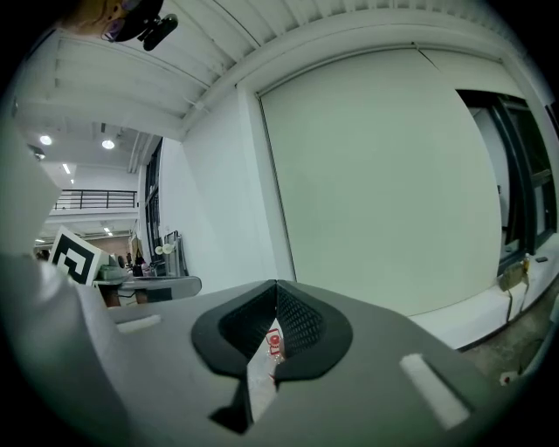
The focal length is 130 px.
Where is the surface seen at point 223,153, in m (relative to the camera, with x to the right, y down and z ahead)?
(-0.444, -0.545, 0.954)

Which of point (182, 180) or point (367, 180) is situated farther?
point (182, 180)

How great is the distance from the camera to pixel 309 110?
77.6cm

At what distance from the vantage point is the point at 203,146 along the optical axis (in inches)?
43.29

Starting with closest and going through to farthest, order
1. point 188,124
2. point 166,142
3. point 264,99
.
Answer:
point 264,99 → point 188,124 → point 166,142

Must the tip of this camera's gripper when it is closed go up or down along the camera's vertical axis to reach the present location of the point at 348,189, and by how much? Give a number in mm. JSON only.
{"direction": "up", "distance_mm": 232}

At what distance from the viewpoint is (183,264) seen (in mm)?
1307

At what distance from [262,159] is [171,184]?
1512 mm

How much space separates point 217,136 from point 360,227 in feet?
4.296

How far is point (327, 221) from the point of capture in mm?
771

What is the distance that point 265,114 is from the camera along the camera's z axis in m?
0.954

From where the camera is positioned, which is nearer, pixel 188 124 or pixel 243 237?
pixel 243 237

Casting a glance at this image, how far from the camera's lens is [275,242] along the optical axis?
0.791 metres

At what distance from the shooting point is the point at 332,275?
0.762 metres

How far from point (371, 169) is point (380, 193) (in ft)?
0.470

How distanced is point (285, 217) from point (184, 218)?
1.154 m

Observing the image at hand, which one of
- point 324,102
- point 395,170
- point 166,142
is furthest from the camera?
point 166,142

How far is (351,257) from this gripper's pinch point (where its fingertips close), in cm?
76.4

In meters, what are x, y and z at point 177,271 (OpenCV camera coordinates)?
(-1.147, 0.589, 1.238)

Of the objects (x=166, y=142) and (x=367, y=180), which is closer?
(x=367, y=180)

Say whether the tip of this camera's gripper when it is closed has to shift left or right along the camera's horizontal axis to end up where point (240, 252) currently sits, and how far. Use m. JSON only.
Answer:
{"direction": "left", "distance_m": 0.252}

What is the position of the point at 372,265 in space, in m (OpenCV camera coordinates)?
(0.550, 0.264, 0.650)

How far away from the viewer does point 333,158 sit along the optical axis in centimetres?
73.4

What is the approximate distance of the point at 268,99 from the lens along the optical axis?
941mm

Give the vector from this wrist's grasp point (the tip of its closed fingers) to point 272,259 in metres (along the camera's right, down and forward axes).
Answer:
(-0.023, 0.173, 0.636)

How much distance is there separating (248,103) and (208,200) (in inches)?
34.14

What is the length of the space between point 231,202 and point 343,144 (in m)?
0.834
